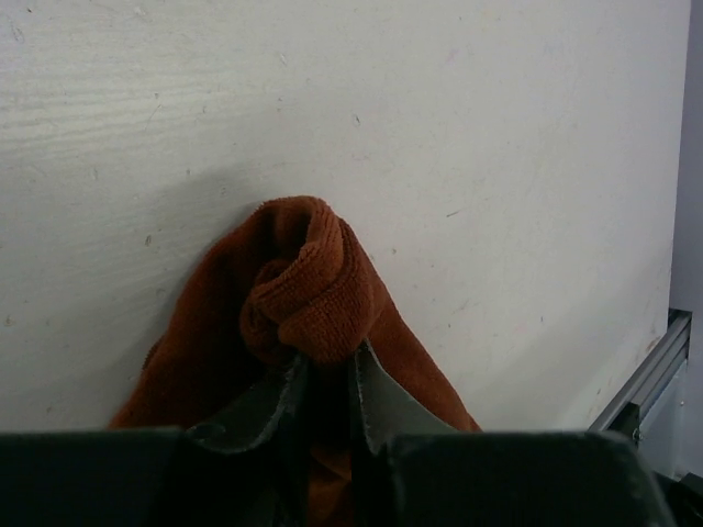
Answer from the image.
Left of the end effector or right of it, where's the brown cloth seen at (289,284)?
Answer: left
